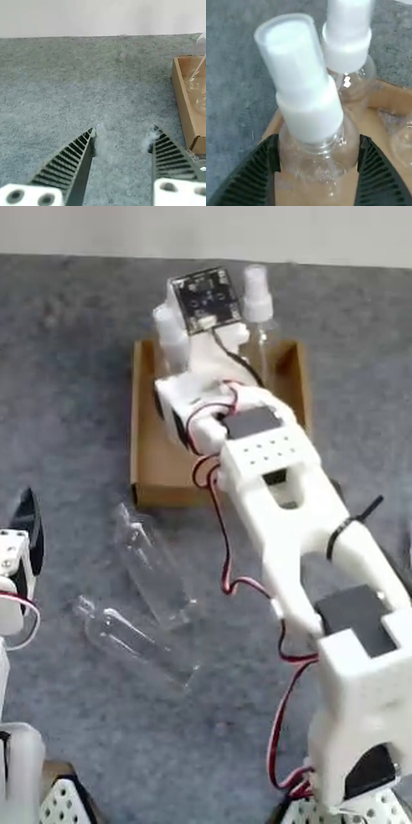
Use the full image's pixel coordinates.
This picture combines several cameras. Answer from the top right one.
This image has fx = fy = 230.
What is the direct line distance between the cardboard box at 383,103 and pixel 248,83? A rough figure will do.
0.13 m
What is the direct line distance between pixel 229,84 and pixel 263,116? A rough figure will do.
0.05 m
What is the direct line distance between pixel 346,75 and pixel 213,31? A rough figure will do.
0.20 m
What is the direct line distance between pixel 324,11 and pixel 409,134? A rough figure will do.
0.16 m
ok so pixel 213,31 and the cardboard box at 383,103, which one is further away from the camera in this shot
pixel 213,31
